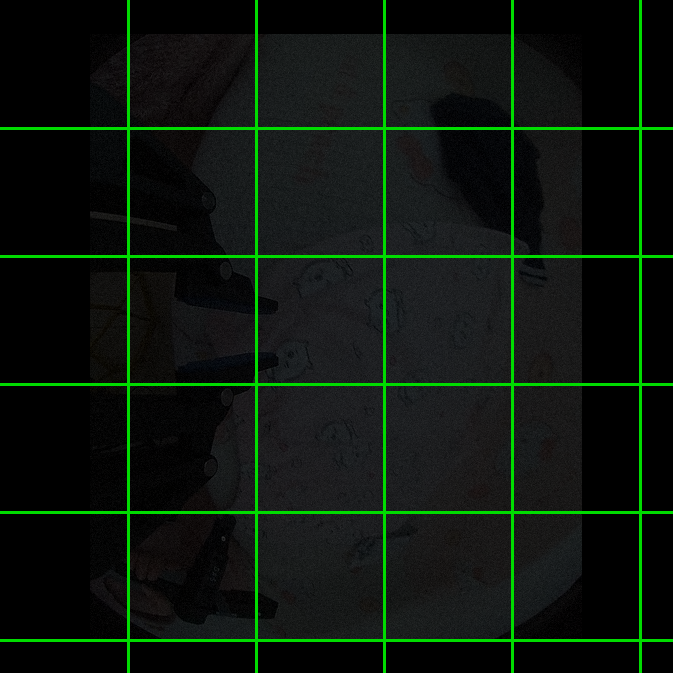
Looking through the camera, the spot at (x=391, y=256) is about 7.0 inches away.
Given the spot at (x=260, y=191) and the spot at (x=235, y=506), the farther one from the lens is the spot at (x=235, y=506).
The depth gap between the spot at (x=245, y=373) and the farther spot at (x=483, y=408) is 7.7 inches.
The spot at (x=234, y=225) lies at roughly 5.5 inches from the camera.
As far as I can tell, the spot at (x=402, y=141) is 6.3 inches from the camera.
